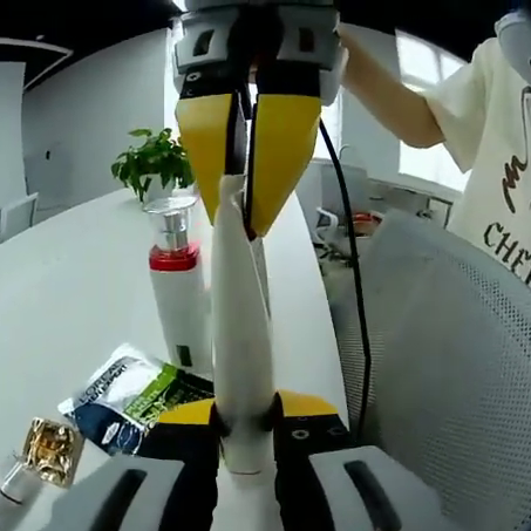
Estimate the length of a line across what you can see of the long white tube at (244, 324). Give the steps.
Actual span ~ 1.7 cm
Opposite edges: (213, 327), (269, 322)
Span in the image = sqrt((269 - 213)**2 + (327 - 322)**2) = 56 px
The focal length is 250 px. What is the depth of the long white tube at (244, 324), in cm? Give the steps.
Distance from the camera = focal length * actual span / span in the image = 250 * 1.7 / 56 = 7.6 cm
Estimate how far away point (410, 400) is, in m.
0.18
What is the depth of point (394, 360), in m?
0.21
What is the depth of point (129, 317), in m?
0.31
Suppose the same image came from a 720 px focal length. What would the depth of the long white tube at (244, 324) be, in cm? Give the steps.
Distance from the camera = focal length * actual span / span in the image = 720 * 1.7 / 56 = 21.9 cm
